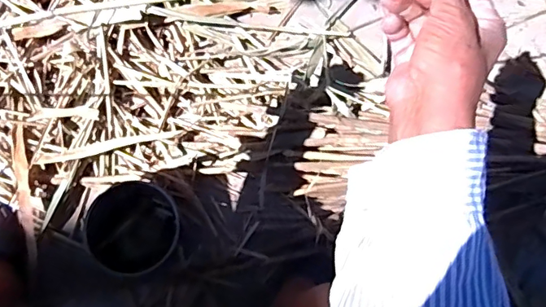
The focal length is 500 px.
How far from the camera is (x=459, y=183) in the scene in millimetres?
343

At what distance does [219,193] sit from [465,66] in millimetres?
631

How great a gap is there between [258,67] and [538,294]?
24.77 inches

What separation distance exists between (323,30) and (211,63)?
0.789 feet

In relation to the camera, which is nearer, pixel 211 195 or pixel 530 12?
pixel 211 195

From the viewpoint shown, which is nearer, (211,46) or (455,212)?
(455,212)

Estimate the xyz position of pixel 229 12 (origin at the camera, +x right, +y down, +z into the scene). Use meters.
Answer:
(-0.092, -0.298, 1.043)

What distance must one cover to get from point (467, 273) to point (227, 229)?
606mm

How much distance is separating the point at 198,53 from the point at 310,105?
26.9 cm

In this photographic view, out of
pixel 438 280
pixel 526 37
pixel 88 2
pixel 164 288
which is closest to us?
pixel 438 280

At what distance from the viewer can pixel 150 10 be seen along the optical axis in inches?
38.60

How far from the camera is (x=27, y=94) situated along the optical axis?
3.049 ft

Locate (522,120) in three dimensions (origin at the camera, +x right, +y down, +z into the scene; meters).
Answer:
(0.435, -0.058, 0.919)

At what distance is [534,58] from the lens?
1053 millimetres

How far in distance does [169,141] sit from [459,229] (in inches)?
26.28

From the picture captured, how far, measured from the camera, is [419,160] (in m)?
0.357

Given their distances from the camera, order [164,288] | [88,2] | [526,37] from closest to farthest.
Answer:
1. [164,288]
2. [88,2]
3. [526,37]

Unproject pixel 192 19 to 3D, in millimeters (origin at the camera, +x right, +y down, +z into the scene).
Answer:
(-168, -277, 1018)

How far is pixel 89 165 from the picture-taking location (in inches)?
36.45

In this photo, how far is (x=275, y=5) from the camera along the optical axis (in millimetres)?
1068

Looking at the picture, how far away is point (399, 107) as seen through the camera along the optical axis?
37.3 centimetres

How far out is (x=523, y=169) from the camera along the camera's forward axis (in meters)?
0.880

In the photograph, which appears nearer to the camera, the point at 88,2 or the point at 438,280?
the point at 438,280
